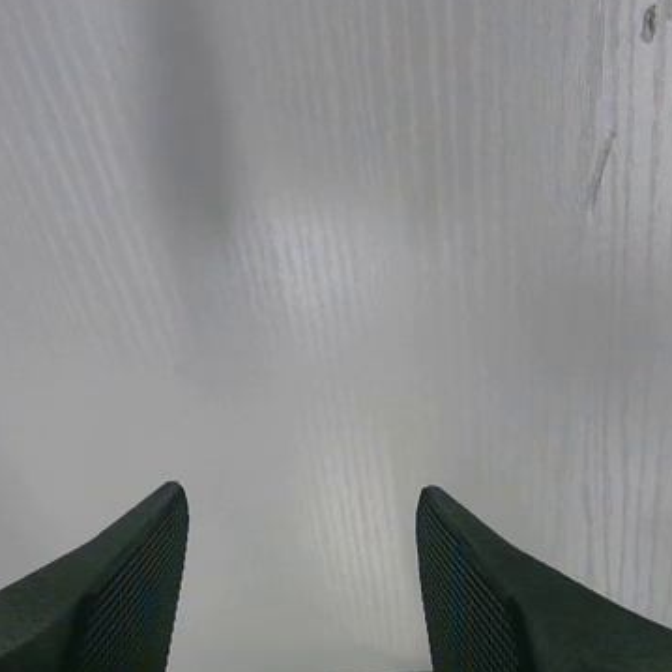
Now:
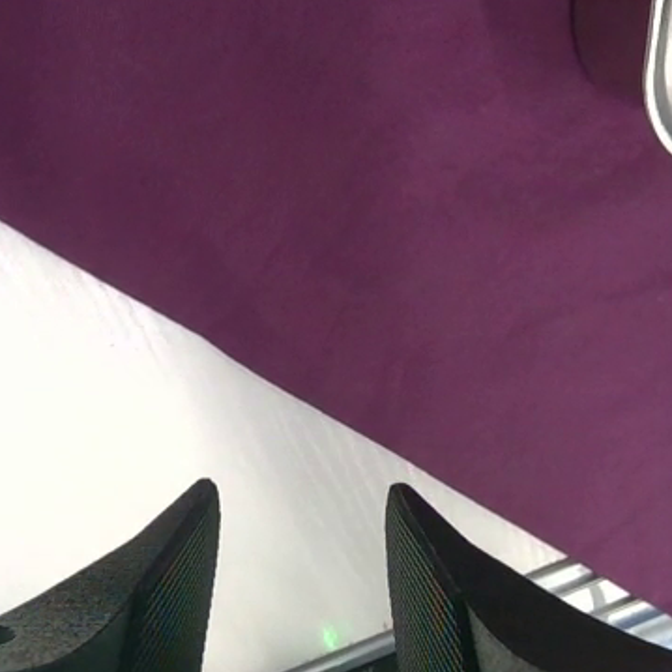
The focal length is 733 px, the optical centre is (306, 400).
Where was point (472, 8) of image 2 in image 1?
out of view
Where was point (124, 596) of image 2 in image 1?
on the gripper
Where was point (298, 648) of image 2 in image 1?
hidden
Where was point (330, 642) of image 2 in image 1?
hidden
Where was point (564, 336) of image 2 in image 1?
out of view
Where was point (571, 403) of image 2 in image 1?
out of view
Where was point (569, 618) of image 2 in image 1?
on the gripper
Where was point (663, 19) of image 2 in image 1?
out of view
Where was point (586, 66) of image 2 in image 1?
out of view
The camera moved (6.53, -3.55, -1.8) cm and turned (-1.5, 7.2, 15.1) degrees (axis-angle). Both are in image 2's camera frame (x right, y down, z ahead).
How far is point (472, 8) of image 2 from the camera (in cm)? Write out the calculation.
Match in image 1: out of view, so can't triangulate
Depth ≈ 18.3 cm
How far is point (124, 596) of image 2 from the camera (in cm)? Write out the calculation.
Match in image 1: it moves with the camera, so can't triangulate
Depth ≈ 8.9 cm
